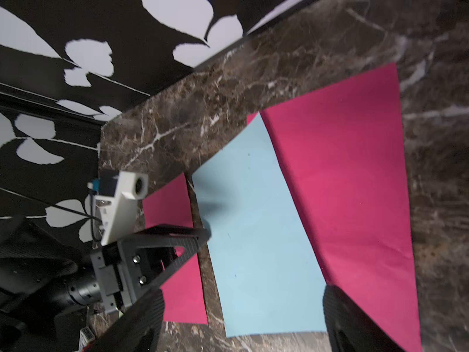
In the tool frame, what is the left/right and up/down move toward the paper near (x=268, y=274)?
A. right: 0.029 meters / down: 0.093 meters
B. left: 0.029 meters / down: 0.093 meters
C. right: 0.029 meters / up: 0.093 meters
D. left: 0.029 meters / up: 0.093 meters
A. right: 0.029 meters / down: 0.093 meters
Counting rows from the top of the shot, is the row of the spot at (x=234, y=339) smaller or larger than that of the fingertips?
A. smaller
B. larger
B. larger
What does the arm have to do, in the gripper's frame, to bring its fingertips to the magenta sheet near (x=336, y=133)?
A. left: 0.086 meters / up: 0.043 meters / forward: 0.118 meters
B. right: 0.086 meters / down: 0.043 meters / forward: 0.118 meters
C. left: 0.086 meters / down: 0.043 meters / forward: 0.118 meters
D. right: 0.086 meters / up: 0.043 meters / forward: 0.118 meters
D. right: 0.086 meters / up: 0.043 meters / forward: 0.118 meters
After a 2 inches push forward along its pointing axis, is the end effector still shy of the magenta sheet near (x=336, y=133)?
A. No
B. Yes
B. Yes
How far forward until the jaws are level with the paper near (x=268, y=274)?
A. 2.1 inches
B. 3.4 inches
B. 3.4 inches
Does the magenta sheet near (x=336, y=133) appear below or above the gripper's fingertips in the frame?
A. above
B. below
A. above
